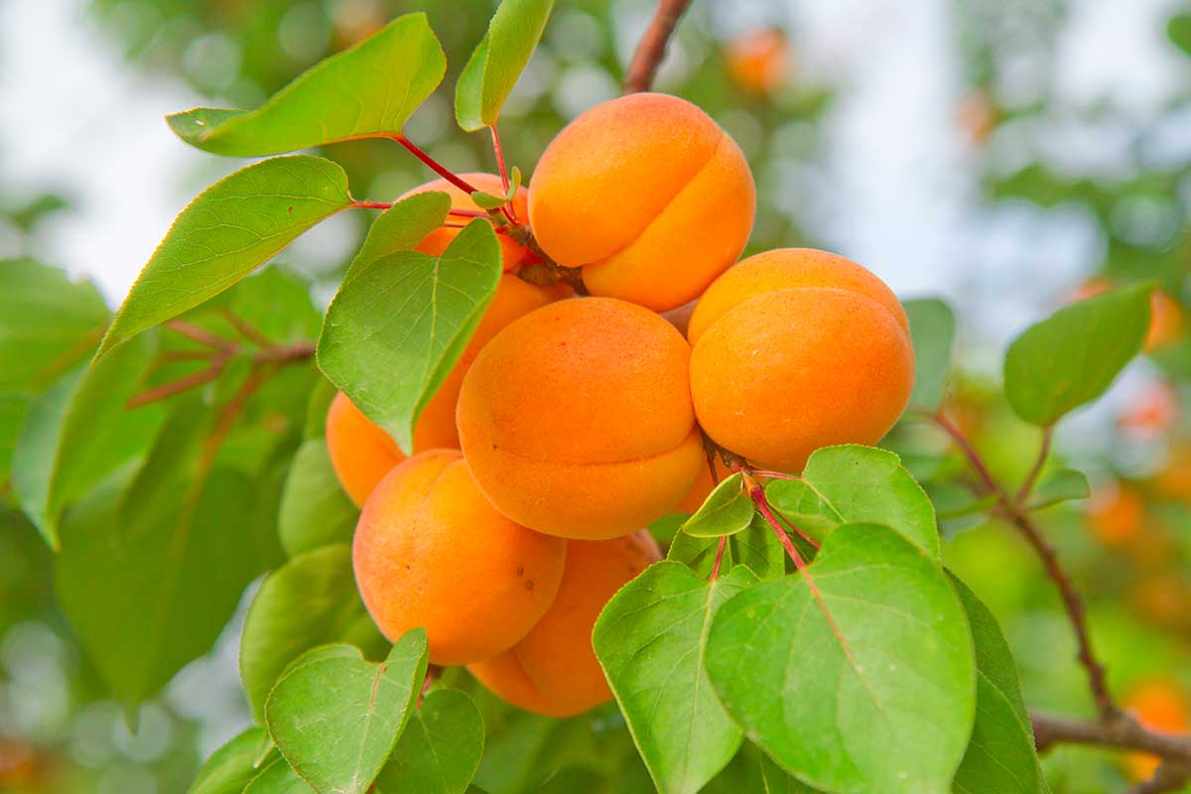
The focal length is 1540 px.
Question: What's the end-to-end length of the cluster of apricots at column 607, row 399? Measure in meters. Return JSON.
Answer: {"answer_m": 0.106}

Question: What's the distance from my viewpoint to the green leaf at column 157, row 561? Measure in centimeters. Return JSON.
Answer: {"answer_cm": 41.7}

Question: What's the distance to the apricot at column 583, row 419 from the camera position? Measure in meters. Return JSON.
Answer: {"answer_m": 0.267}

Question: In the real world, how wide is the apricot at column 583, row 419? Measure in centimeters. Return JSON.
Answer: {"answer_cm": 4.4}

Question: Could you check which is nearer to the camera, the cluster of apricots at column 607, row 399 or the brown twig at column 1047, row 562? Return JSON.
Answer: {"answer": "cluster of apricots"}

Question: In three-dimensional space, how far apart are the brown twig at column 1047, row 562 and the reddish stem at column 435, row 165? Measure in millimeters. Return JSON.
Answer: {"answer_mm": 213}

